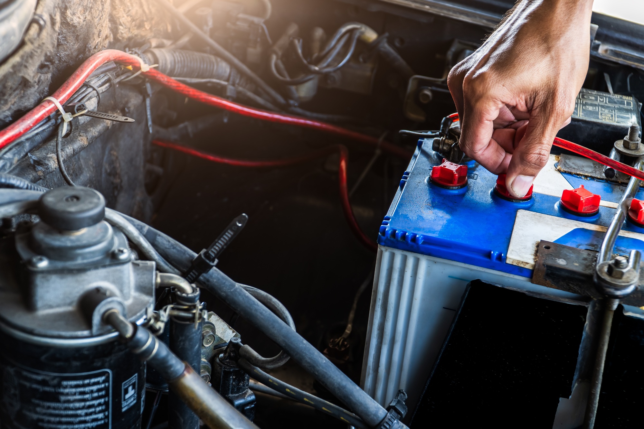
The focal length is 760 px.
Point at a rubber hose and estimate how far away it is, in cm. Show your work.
Location: (190, 64)
Opposite edges: (144, 53), (250, 84)
Size in the image = √((250 - 144)² + (84 - 53)²) = 110 px
Real size ≈ 17.4 cm
Distance = focal length × real size / size in the image = 760 × 17.4 / 110 = 120.2 cm
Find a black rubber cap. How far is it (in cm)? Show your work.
Location: (71, 207)
Opposite edges: (38, 209), (104, 207)
Size in the image = √((104 - 38)² + (209 - 207)²) = 66 px
Real size ≈ 5.4 cm
Distance = focal length × real size / size in the image = 760 × 5.4 / 66 = 62.2 cm
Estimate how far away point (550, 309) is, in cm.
78.1
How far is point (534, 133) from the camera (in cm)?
83.6
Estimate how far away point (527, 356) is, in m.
0.805
